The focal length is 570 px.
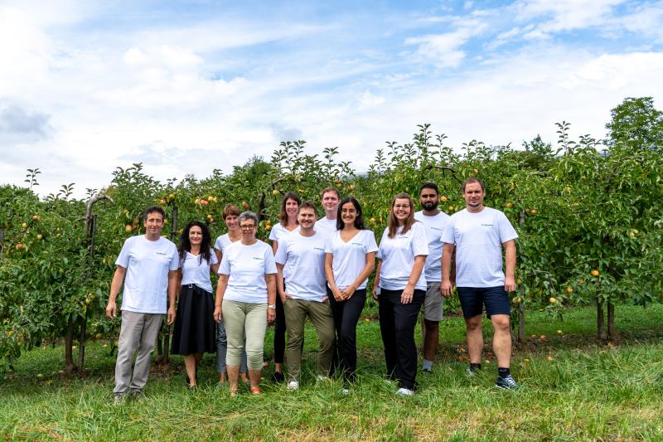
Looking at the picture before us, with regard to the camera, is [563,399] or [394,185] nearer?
[563,399]

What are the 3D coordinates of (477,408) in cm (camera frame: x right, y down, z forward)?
(99, 127, 385)

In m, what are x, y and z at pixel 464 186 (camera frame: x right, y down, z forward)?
(1.10, -0.29, 4.70)

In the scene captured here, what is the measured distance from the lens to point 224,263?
4.67m

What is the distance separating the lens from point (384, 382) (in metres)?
4.42

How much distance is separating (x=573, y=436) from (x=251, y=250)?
2662mm

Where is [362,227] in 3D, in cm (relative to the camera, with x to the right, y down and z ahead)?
(25, 5, 459)

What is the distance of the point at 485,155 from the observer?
21.8 ft

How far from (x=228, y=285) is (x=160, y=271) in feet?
1.93

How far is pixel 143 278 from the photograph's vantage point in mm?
4637

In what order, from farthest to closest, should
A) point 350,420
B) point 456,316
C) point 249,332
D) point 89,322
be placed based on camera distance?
point 456,316 > point 89,322 > point 249,332 > point 350,420

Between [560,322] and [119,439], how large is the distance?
782cm

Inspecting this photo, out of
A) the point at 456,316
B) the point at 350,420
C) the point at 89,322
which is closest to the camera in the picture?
the point at 350,420

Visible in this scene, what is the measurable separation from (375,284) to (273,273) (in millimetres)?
846

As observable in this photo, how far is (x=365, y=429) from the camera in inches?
143

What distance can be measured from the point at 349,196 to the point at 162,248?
1621mm

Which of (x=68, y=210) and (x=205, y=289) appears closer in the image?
(x=205, y=289)

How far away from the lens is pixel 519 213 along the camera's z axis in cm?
660

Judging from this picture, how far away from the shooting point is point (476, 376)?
4.68m

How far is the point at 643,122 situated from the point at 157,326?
105 ft

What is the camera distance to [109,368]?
6.84m

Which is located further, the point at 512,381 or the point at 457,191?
the point at 457,191

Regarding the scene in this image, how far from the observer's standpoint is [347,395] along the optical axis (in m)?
4.21
